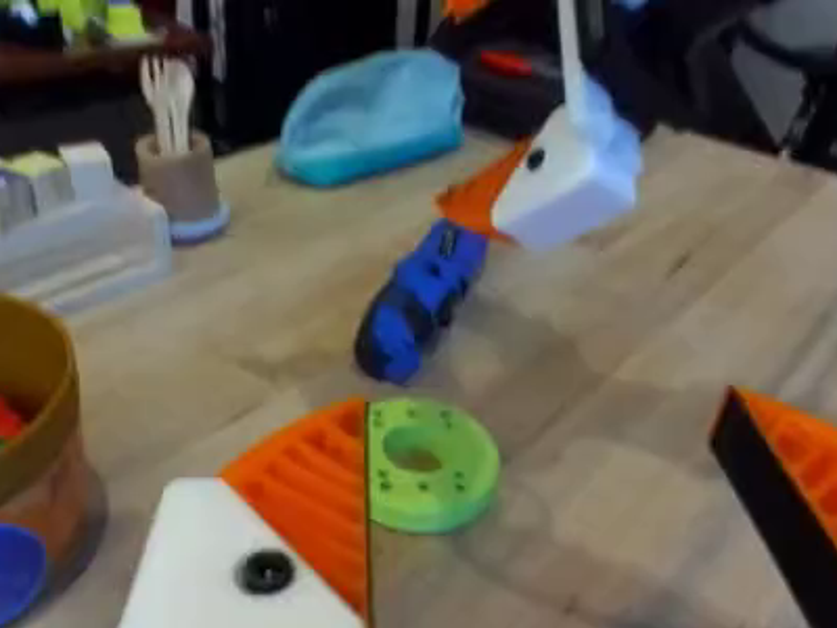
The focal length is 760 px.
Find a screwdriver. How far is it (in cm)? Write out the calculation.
Location: (415, 308)
Opposite edges: (387, 281), (451, 321)
Apparent size = √((451 − 387)² + (321 − 281)²) = 75 px
True size ≈ 5.1 cm
Distance from the camera = focal length × true size ÷ apparent size = 760 × 5.1 ÷ 75 = 51.7 cm
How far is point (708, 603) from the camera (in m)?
0.36
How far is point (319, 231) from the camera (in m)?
0.65
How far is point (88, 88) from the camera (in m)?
3.16
